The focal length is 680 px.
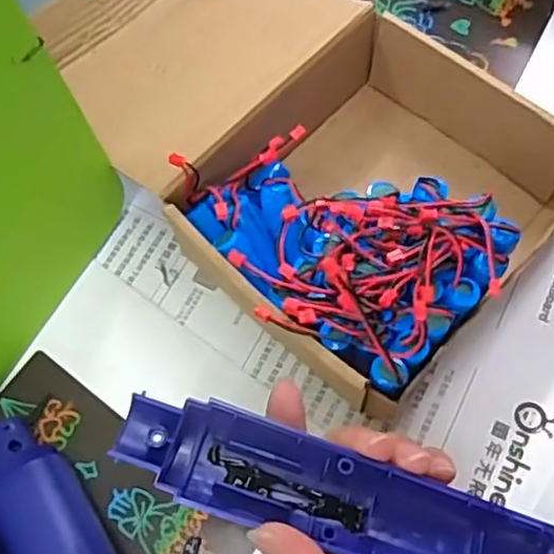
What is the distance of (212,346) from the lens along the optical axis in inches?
13.68

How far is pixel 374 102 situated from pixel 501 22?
10.3 cm

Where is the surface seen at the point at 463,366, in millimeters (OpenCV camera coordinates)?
(91, 44, 339)

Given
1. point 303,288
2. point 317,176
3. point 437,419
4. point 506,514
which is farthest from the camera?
point 317,176

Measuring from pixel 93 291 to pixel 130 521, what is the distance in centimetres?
11.8

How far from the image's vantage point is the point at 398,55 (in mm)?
373

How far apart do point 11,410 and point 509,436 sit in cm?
24.1

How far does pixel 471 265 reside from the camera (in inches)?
12.06

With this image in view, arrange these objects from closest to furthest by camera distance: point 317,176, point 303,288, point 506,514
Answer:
point 506,514, point 303,288, point 317,176

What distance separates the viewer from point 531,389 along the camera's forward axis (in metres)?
0.333

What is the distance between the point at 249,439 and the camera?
0.874 feet

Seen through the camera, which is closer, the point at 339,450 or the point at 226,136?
the point at 339,450

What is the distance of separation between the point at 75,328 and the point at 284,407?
0.133 metres

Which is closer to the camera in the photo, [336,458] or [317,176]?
[336,458]

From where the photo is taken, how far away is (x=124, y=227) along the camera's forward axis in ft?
1.223

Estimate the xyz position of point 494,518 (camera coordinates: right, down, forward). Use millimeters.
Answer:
(81, 90, 260)

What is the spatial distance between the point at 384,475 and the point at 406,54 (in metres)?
0.226

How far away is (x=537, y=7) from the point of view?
42.7cm

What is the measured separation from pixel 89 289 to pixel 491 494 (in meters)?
0.222

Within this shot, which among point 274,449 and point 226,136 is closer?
point 274,449

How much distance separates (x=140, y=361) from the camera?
1.131 feet

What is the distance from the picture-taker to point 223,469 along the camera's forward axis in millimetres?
271

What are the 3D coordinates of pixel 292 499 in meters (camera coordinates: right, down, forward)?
(0.006, 0.087, 0.268)
